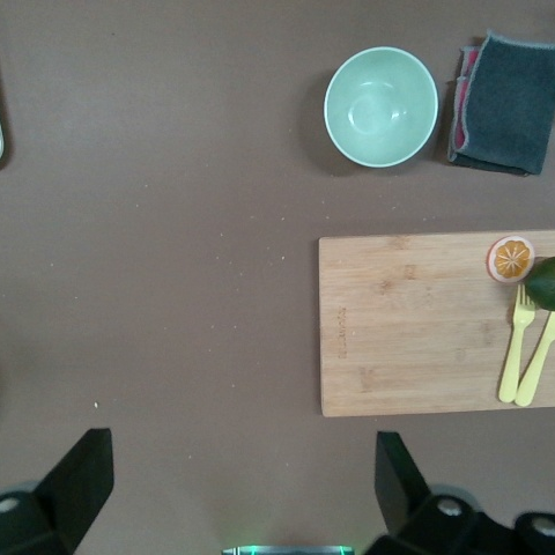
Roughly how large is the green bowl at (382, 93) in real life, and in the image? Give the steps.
True span ≈ 12.1 cm
Opposite edges: (380, 47), (380, 167)
Span in the image = 167 − 47 = 120 px
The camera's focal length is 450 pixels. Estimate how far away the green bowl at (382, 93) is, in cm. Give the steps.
Depth = focal length × true span ÷ span in the image = 450 × 12.1 ÷ 120 = 45.4 cm
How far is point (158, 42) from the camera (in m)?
0.503
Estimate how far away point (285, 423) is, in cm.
61.1
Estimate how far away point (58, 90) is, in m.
0.515
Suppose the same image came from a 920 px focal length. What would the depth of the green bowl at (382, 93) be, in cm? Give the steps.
Depth = focal length × true span ÷ span in the image = 920 × 12.1 ÷ 120 = 92.8 cm
